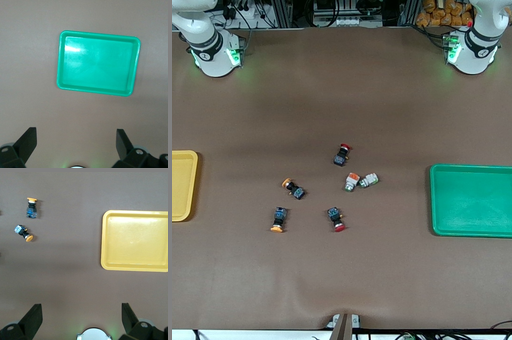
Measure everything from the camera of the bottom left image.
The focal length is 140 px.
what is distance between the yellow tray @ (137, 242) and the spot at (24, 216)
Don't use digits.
Twenty-one inches.
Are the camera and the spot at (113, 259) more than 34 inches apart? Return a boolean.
False
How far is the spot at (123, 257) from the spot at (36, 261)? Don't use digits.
Seventeen inches.
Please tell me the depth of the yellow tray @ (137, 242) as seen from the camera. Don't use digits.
Twenty-four inches.
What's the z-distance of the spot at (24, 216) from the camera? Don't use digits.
Twenty-five inches.
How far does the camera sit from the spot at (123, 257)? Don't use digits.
Twenty-five inches.
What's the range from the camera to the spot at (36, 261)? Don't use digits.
Twenty-seven inches.
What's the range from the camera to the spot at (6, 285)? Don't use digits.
Twenty-eight inches.
